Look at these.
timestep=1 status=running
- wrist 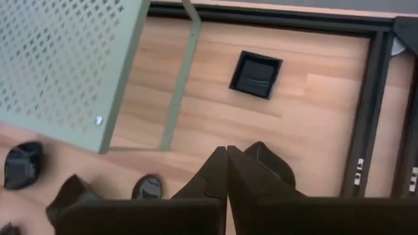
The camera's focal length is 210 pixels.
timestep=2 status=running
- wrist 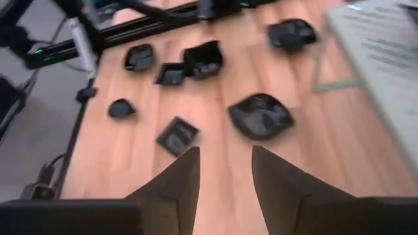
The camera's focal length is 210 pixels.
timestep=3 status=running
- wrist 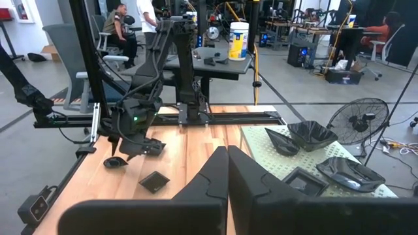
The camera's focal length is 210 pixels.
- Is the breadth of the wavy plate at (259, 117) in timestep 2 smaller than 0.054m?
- No
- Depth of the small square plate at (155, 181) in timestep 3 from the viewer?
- About 0.579m
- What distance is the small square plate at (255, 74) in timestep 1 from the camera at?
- About 0.319m
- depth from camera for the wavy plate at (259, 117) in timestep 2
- About 0.344m
